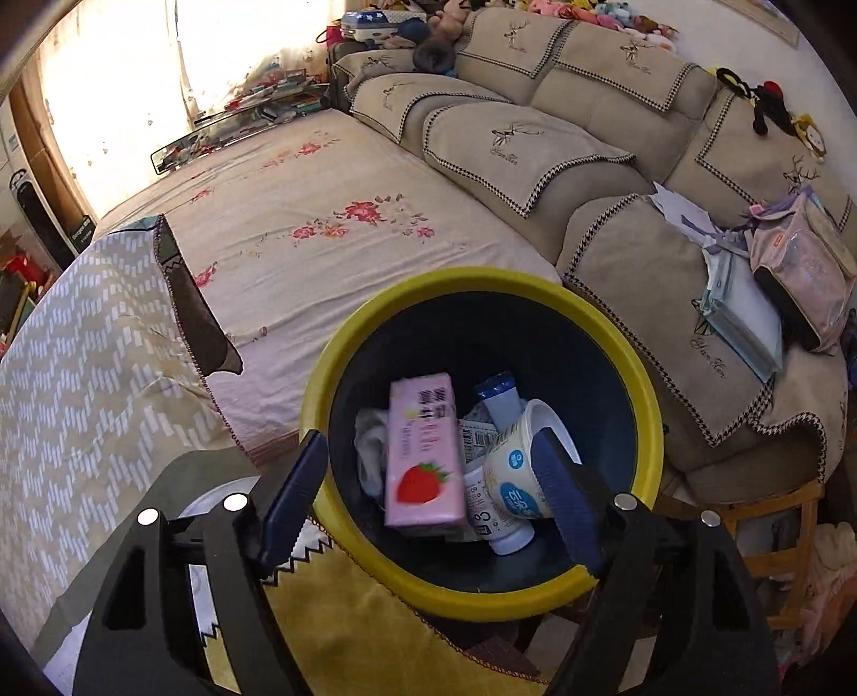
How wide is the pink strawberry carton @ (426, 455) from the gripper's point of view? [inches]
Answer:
2.1 inches
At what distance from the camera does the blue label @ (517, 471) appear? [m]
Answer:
0.196 meters
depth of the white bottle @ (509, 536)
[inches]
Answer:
9.0 inches
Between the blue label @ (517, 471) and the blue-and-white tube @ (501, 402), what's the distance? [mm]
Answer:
130 millimeters
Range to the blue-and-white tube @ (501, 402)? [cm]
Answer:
32.2 centimeters
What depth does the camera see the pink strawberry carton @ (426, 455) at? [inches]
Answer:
8.7 inches
